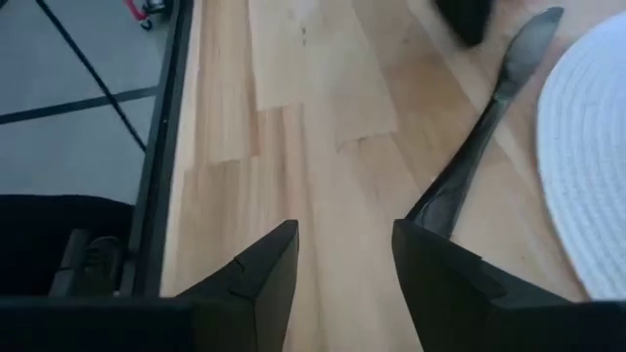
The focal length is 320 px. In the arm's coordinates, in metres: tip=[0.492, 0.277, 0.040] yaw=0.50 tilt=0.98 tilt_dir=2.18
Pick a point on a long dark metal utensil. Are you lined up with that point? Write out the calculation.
Long dark metal utensil: at (433, 214)
Spot straight below the gripper: (353, 271)
Gap right in the image ≈ 0.041 m
Gap up in the image ≈ 0.025 m
Image right, in the arm's axes = (cos(yaw), sin(yaw)) = (cos(0.50), sin(0.50)) = (0.878, 0.479)
Image up, in the arm's axes = (-sin(yaw), cos(yaw)) = (-0.479, 0.878)
Move = gap right × image right + gap up × image up = 0.041 × (0.878, 0.479) + 0.025 × (-0.479, 0.878) = (0.024, 0.042) m
Goal = tip + move = (0.492, 0.277) + (0.024, 0.042) = (0.516, 0.319) m
Length of the move = √(0.024² + 0.042²) = 0.048 m
Lined up (within 0.02 m)? 0.048 ≥ 0.02, so no
